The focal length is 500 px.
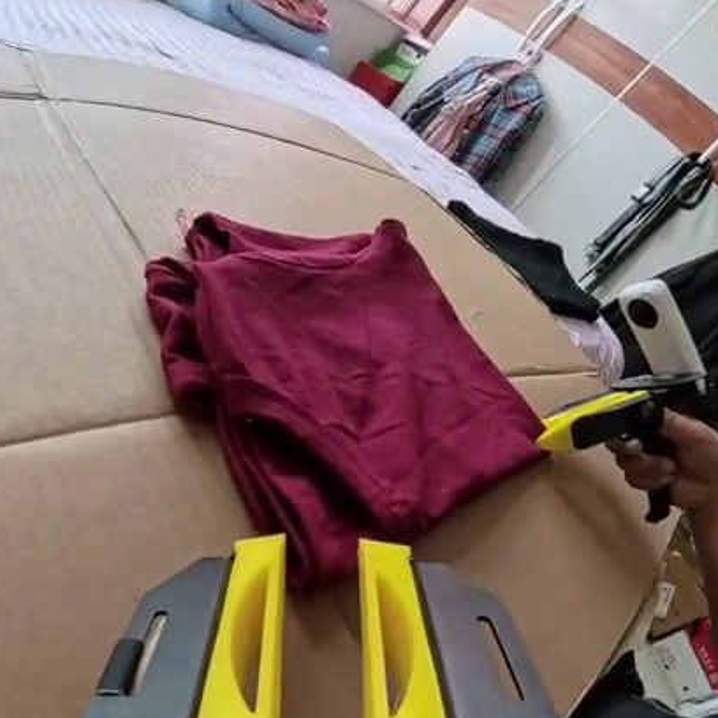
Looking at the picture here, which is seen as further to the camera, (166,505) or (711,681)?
(711,681)

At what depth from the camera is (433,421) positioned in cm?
38.4

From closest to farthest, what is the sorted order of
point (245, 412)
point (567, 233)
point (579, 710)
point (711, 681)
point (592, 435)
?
point (245, 412) < point (579, 710) < point (592, 435) < point (711, 681) < point (567, 233)

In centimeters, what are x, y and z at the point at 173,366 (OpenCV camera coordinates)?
(-10.9, 0.0, 28.8)

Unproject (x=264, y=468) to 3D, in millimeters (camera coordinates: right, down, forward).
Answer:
(-52, 59, 265)

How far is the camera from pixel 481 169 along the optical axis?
270.7cm

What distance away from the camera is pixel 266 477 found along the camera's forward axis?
0.26 metres

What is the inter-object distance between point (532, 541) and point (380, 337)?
22.0cm

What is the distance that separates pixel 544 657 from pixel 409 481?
0.594 feet

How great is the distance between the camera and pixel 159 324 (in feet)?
1.06

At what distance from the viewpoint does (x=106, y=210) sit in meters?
0.42

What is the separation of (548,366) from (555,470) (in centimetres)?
25.4

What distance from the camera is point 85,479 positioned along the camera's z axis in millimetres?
217

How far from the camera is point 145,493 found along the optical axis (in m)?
0.23

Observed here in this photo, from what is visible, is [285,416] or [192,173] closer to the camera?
[285,416]

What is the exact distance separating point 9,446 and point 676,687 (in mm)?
2913

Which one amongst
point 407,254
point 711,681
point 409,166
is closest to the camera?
point 407,254

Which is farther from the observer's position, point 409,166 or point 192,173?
point 409,166

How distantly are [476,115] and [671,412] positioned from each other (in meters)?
2.63

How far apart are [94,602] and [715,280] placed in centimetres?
254.3

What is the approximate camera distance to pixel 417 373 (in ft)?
1.37

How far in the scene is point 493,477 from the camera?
1.274 ft

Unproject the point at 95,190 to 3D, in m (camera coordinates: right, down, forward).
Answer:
(-0.236, -0.175, 0.436)
